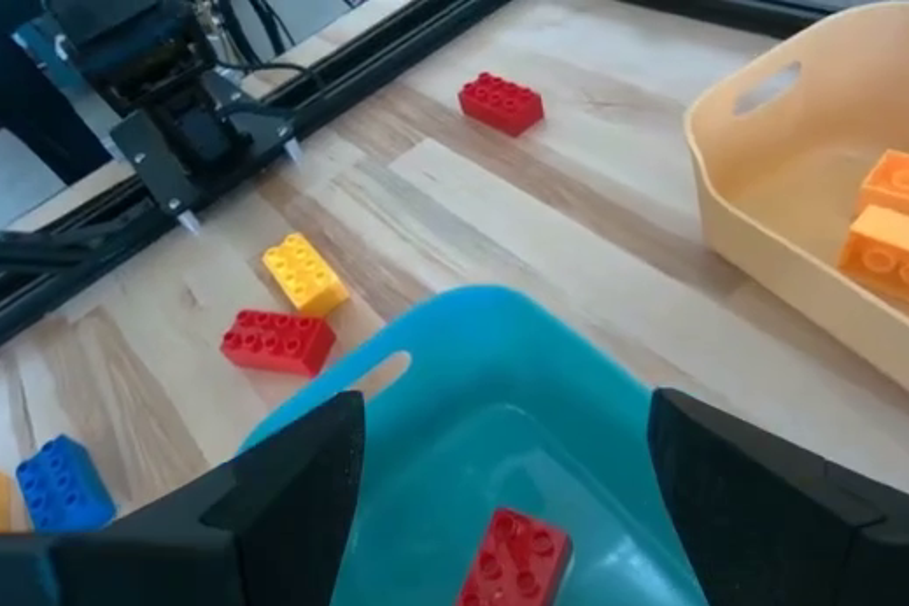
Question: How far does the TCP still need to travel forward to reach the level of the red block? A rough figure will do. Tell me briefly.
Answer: 0.08 m more.

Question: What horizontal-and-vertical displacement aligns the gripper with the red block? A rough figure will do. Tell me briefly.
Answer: 0.01 m right and 0.12 m down to line up with the red block.

